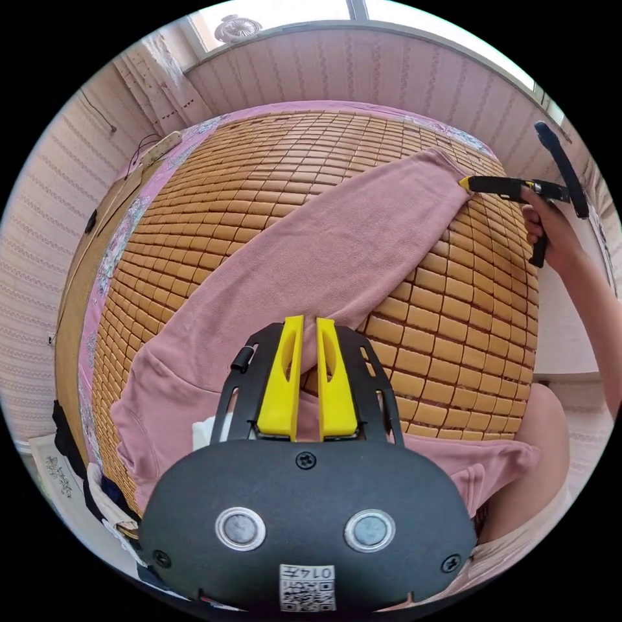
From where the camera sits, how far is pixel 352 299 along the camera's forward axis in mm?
178

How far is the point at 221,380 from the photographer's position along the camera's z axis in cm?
17.1

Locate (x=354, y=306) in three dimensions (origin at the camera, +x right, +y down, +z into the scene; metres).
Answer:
(0.038, -0.011, 0.173)

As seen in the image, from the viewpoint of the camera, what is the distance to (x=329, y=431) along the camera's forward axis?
0.060 m

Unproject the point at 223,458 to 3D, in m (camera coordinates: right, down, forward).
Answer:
(-0.029, 0.044, 0.043)

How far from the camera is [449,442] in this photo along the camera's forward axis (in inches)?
5.38

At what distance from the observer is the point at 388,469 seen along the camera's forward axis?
41 mm

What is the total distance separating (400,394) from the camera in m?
0.155

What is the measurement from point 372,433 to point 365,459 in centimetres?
1.4

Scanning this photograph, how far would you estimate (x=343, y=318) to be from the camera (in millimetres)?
172

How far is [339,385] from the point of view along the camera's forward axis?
77 mm

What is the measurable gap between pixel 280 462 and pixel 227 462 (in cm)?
1.7

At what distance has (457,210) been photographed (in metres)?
0.187

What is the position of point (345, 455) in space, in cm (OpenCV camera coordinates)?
(0.9, 4.2, 4.6)

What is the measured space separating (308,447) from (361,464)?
17 mm
